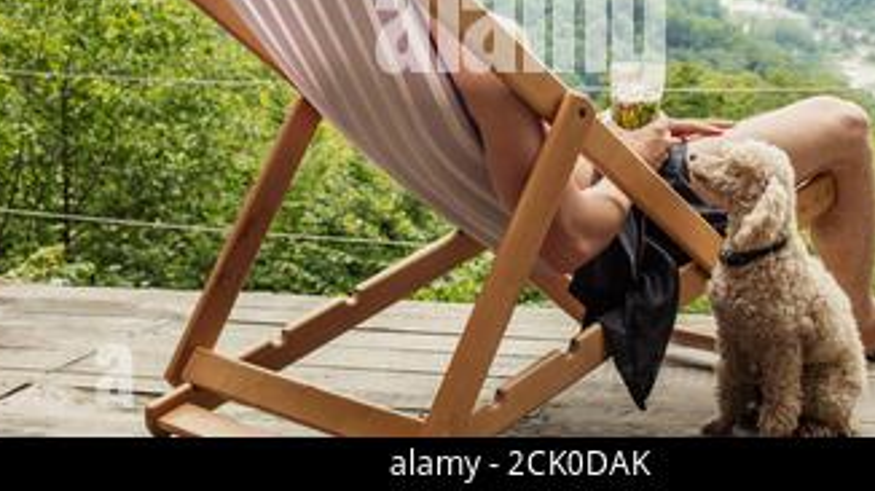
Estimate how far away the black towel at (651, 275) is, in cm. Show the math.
Opposite edges: (684, 142), (640, 409)
Physical size ≈ 39.0 cm
Size in pixels = √((684 - 640)² + (409 - 142)²) = 271 px
Focal length ≈ 1440 px
Distance from the camera = focal length × physical size / size in pixels = 1440 × 39.0 / 271 = 207.2 cm
